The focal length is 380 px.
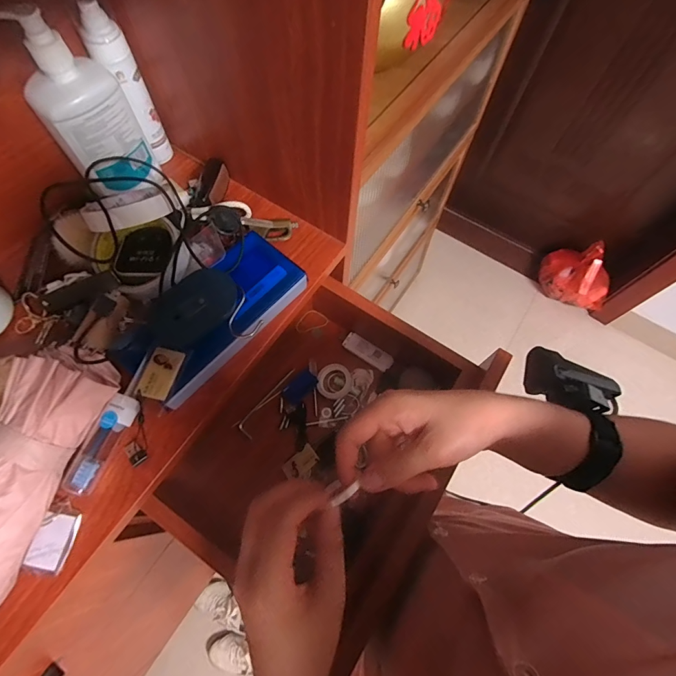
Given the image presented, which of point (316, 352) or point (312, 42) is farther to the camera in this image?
point (316, 352)

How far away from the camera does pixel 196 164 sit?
51.2 centimetres

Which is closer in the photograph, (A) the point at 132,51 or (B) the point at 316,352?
(A) the point at 132,51

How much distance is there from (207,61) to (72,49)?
0.15 metres

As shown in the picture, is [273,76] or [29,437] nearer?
[29,437]

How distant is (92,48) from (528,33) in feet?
4.64

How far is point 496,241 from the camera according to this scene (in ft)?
6.33

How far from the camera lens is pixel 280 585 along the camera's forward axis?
222mm

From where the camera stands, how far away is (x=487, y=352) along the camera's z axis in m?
1.60

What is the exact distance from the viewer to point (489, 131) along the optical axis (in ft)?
5.16

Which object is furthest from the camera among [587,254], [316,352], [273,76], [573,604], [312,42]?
[587,254]

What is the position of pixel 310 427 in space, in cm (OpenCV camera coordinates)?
(-3.9, 12.6, 53.0)

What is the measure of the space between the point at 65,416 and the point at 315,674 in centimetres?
27.3

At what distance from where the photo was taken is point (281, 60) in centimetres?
31.4

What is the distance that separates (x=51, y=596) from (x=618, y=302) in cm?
196.4

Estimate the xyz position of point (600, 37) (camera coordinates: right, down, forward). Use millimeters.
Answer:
(789, -903, 1136)

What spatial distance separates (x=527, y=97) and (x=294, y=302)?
1.51 meters

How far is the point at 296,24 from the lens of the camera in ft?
0.92

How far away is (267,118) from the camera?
0.38 metres

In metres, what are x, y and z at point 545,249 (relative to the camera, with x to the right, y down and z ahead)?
(1.037, -0.444, 1.884)

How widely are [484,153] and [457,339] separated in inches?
32.67

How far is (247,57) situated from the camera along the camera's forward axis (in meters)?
0.33

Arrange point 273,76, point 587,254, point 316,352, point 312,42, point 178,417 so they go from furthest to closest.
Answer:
point 587,254 → point 316,352 → point 178,417 → point 273,76 → point 312,42
